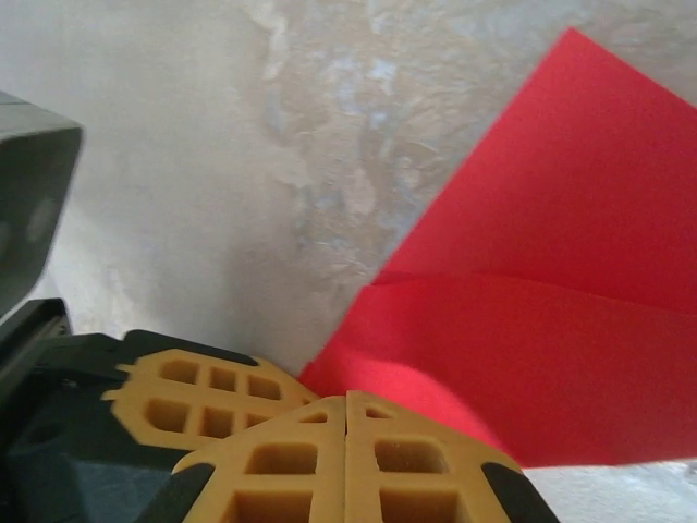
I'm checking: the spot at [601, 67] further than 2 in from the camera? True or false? true
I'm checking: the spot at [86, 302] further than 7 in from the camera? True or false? true
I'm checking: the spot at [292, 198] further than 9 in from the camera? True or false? false
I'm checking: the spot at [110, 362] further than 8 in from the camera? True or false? false
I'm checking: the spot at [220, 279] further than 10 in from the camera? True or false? false
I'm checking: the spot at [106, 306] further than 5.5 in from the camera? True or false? true
